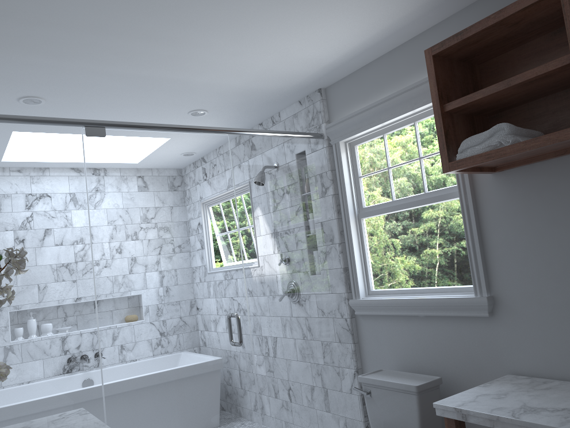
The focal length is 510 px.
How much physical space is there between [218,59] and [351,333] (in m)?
1.86

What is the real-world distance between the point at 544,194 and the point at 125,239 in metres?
5.75

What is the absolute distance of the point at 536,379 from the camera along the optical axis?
2254mm

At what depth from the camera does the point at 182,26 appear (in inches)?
93.5

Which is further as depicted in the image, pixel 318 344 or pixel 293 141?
pixel 293 141

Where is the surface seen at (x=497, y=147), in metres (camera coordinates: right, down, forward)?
(0.86, -0.27, 2.05)

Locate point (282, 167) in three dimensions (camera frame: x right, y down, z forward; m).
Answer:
(-0.04, -0.65, 7.20)

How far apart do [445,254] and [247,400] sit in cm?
976

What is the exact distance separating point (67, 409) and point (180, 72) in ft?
12.2

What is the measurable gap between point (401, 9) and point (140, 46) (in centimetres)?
129

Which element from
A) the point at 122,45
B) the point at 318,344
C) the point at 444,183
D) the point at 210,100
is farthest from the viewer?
the point at 444,183

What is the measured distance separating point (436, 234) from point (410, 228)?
0.75m

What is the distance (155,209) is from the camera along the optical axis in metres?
7.40

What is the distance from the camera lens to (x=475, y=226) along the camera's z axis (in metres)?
2.49

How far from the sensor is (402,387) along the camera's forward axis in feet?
8.53

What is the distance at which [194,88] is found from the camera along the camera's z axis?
10.4 feet

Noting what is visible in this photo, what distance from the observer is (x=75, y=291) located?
6290 mm

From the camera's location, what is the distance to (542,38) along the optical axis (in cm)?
219

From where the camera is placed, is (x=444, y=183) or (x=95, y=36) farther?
(x=444, y=183)

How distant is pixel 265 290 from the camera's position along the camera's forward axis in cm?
624

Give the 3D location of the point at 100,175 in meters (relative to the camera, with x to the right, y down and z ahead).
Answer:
(-2.66, -0.56, 7.36)

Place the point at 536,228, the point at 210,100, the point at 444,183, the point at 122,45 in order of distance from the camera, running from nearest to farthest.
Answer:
1. the point at 536,228
2. the point at 122,45
3. the point at 210,100
4. the point at 444,183

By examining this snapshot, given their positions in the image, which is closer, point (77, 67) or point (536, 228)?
point (536, 228)
